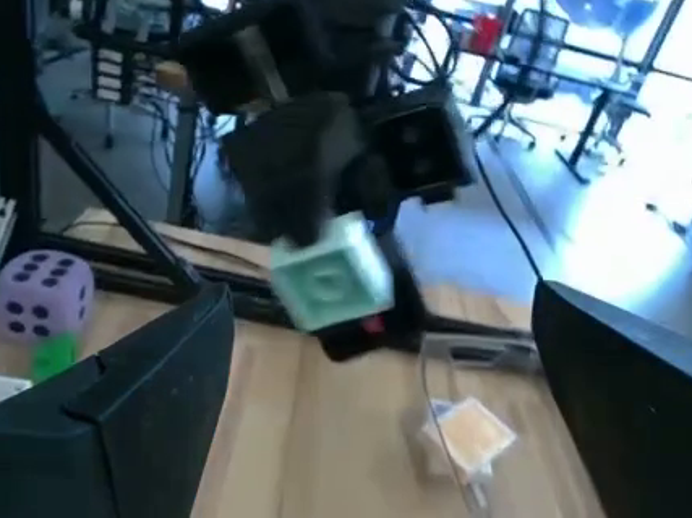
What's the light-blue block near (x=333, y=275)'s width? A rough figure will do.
4 centimeters
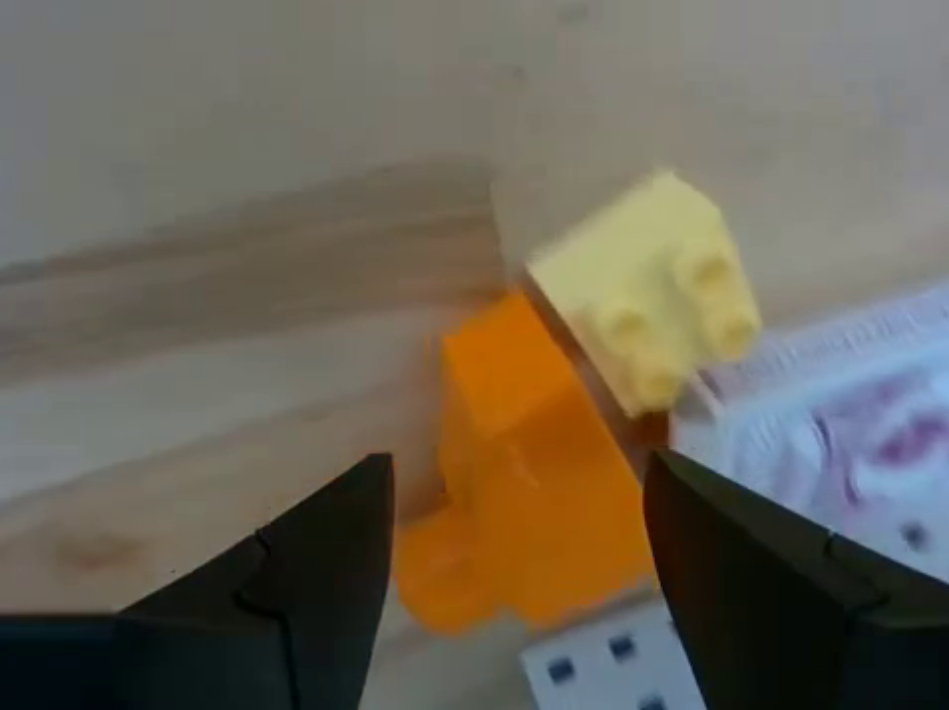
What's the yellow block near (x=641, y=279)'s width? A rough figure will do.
3 centimeters
